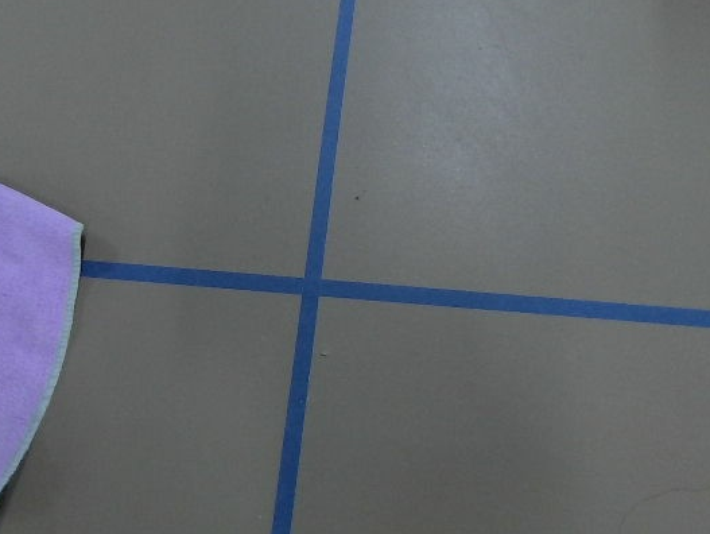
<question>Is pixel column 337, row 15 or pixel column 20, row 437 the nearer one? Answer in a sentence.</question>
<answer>Looking at pixel column 337, row 15 and pixel column 20, row 437, the camera sits closer to pixel column 20, row 437.</answer>
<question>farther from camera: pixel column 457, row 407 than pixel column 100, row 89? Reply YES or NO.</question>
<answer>NO</answer>
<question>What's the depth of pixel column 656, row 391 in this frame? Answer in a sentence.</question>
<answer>The distance from the camera to pixel column 656, row 391 comes out to 13.3 inches.</answer>
